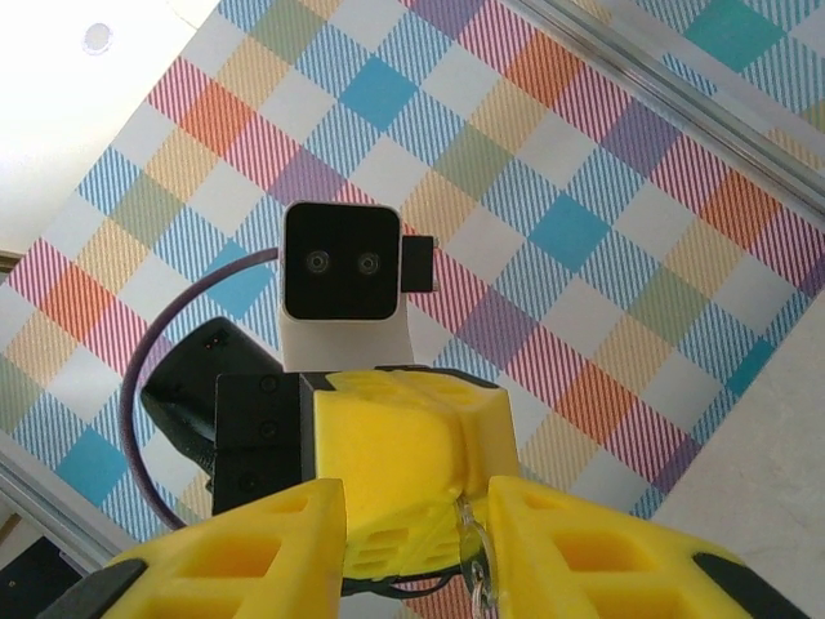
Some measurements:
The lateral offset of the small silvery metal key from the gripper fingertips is 1.1cm right.
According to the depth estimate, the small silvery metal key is 9.5cm from the camera.
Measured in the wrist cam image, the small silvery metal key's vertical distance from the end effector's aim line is 0.9cm down.
